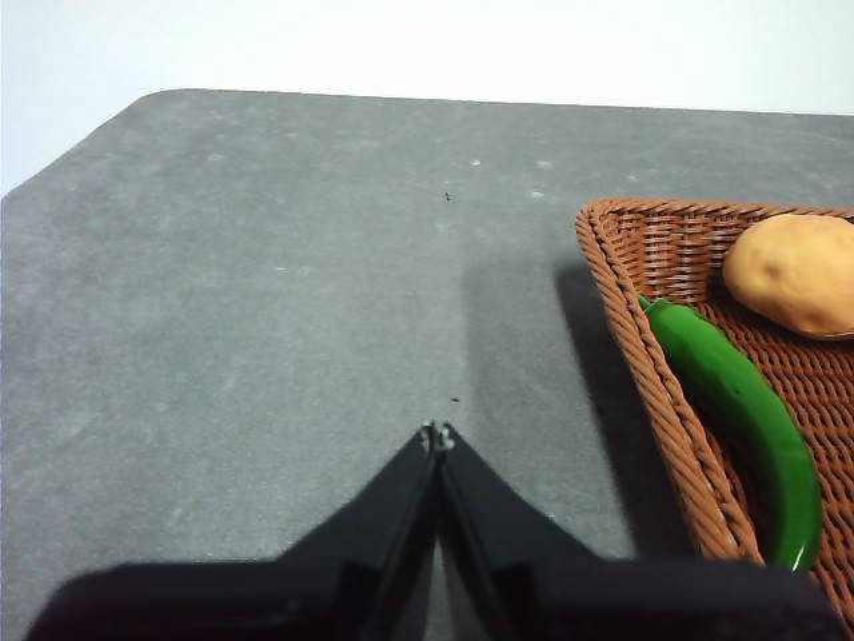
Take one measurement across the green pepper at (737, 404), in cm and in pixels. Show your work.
True span ≈ 12.5 cm
Opposite edges: (689, 307), (815, 558)
Span in the image = √((815 − 689)² + (558 − 307)²) = 281 px
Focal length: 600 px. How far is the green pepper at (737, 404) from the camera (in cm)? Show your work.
Distance = focal length × true span ÷ span in the image = 600 × 12.5 ÷ 281 = 26.7 cm
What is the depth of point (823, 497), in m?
0.251
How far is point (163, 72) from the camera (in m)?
0.699
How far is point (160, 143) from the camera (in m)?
0.568
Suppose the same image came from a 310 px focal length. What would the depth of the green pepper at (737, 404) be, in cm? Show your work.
Distance = focal length × true span ÷ span in the image = 310 × 12.5 ÷ 281 = 13.8 cm
